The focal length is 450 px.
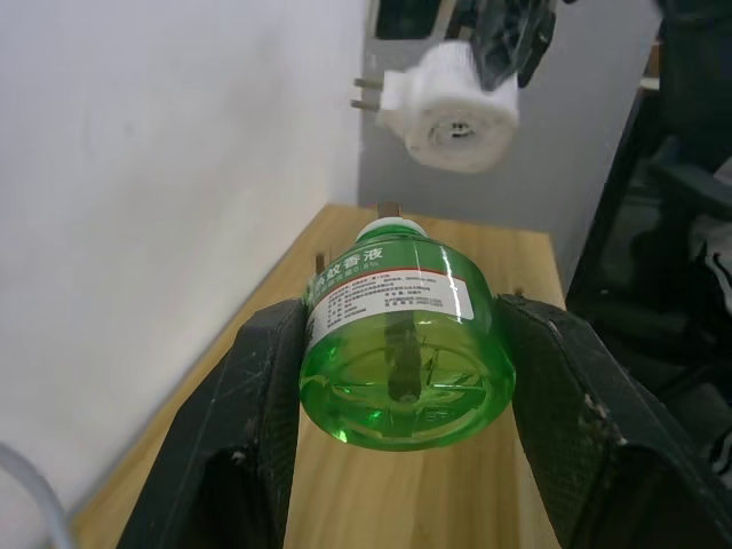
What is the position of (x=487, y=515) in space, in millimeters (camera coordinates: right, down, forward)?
(83, 163, 302)

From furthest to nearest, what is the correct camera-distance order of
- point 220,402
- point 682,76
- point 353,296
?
point 682,76 → point 353,296 → point 220,402

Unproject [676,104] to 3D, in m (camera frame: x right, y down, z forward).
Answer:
(0.566, -0.306, 0.809)

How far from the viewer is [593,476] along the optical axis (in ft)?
0.198

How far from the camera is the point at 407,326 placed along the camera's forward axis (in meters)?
0.079

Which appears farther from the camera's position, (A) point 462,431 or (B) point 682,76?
(B) point 682,76

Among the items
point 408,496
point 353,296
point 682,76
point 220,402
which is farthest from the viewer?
point 682,76

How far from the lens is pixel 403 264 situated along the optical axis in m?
0.090

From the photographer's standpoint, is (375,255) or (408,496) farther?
(408,496)

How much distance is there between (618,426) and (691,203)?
37.60 inches

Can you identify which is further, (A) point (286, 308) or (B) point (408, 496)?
(B) point (408, 496)

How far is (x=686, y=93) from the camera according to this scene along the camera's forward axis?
79.5cm

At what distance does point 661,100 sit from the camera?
2.675 ft

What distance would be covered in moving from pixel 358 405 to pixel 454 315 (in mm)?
27

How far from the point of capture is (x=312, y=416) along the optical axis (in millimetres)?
91

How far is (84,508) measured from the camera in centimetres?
30.2

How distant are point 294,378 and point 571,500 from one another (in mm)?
48

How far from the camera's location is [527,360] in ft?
0.264

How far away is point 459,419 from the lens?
0.302ft

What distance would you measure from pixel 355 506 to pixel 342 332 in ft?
0.884

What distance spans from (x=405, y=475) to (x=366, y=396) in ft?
0.889

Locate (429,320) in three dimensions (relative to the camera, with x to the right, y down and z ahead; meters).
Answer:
(0.011, 0.008, 0.080)

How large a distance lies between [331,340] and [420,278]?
2.1cm
